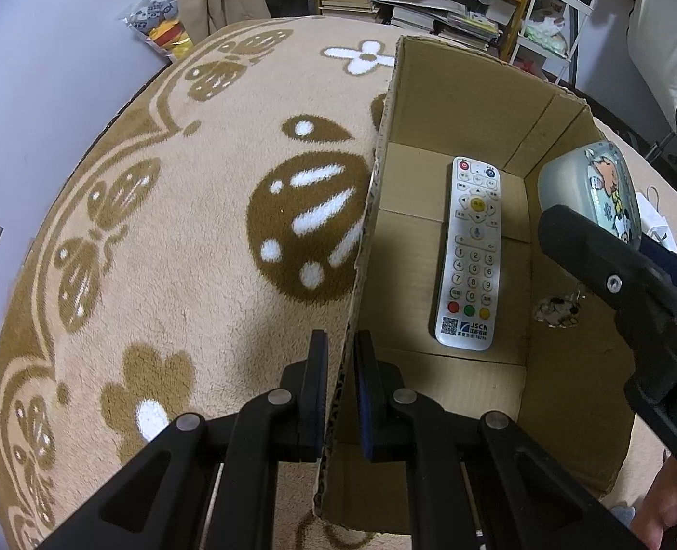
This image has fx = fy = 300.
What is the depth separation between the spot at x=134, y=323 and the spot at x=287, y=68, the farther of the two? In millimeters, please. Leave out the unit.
86

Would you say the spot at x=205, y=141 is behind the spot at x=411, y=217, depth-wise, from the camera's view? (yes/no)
Yes.

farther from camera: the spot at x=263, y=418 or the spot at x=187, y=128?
spot at x=187, y=128

